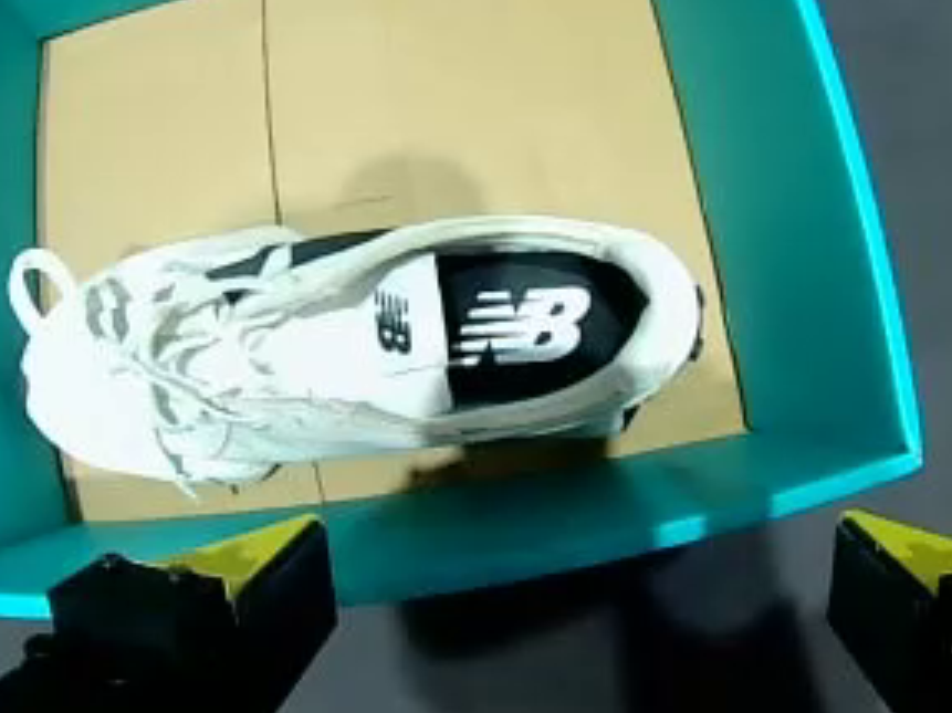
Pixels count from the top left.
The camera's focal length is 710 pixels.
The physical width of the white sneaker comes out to 7 cm.
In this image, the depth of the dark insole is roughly 28 cm.
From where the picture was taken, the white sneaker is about 23 cm away.
